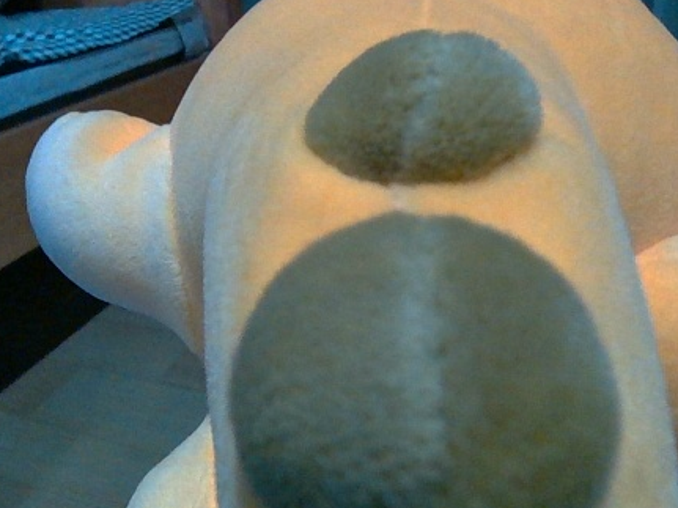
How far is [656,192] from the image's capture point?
0.112 m

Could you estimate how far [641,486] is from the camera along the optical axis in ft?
0.240

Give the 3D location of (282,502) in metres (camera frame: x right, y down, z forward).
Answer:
(-0.006, 0.027, 0.069)

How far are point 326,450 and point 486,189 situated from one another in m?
0.035

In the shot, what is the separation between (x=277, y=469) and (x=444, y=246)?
31 mm

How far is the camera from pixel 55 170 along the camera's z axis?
134mm

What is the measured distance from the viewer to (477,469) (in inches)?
2.50

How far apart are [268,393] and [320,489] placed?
0.49 inches

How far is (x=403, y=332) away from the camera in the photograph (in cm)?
6.7

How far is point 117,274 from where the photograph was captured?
4.92 inches

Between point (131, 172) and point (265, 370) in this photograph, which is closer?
point (265, 370)

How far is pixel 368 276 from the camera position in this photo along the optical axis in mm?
72

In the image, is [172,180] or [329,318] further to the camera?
[172,180]

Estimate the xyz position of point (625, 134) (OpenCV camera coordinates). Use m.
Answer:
(0.050, -0.021, 0.108)

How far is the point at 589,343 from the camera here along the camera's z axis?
0.074 meters

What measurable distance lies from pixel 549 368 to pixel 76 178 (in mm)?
104

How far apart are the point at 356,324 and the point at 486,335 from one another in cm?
1.4

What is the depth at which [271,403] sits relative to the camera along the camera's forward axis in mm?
71

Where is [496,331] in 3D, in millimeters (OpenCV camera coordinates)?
(17, 9, 70)

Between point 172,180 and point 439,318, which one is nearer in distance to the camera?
point 439,318
